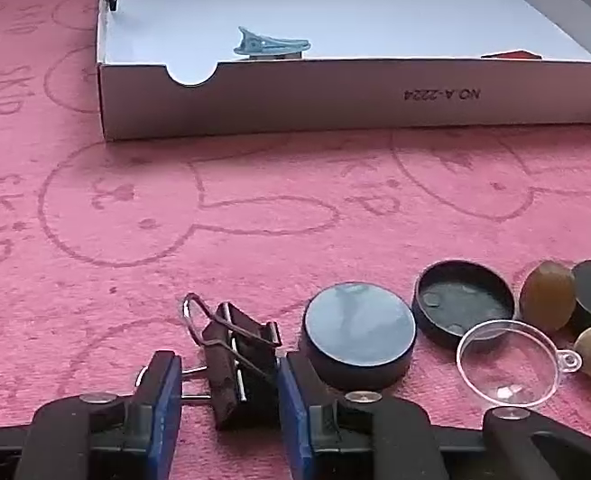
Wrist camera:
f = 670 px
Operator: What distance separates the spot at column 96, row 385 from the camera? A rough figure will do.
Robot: 7 inches.
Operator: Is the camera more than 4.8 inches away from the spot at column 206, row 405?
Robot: Yes.
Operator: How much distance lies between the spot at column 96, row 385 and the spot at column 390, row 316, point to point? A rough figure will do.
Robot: 3 inches.
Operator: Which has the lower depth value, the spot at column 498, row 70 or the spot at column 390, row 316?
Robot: The spot at column 390, row 316.
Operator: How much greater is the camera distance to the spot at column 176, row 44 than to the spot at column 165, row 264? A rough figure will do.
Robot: 5 inches.
